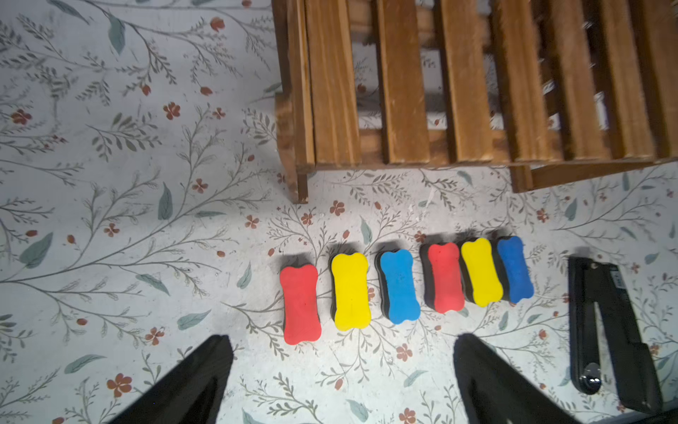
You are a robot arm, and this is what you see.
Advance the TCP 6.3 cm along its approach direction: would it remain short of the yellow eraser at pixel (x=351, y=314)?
Yes
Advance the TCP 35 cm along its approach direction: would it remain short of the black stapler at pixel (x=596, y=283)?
No
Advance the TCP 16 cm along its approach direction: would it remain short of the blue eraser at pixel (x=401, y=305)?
No
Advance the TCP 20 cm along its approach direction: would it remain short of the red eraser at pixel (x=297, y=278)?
No
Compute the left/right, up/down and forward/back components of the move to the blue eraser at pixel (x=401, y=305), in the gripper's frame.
6.6 cm right, 10.5 cm down, 11.8 cm forward
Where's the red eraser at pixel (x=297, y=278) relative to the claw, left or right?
Left
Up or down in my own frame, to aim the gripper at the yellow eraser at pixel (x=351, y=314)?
Down
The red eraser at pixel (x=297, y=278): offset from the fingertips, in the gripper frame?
4.0 cm left, 7.1 cm down, 11.7 cm forward
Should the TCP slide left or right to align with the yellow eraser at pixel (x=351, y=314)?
Right
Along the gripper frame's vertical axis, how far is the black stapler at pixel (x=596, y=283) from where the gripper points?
11.3 cm down
